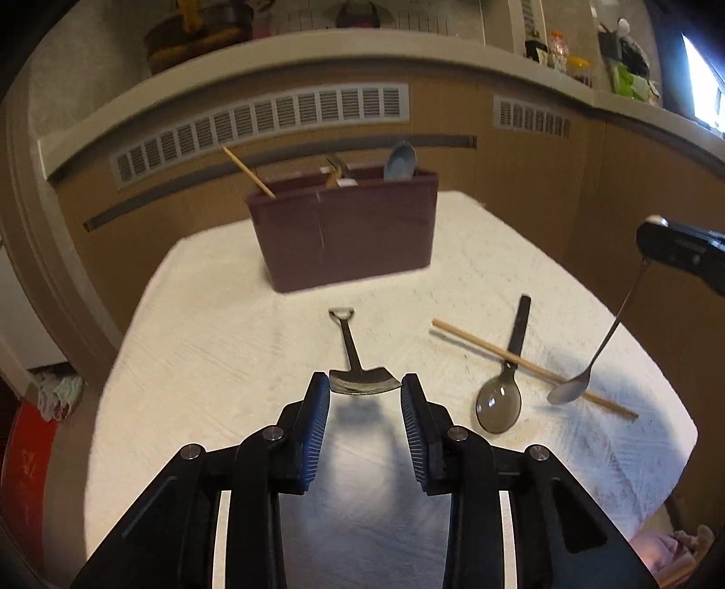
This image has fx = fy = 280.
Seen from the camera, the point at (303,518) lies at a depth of 4.8 in.
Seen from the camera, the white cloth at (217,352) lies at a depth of 8.8 in.
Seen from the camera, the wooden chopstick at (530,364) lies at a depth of 7.2 in.
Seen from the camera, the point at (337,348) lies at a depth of 8.8 in.
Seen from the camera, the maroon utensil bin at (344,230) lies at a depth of 10.0 in.
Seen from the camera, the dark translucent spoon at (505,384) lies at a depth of 6.9 in.
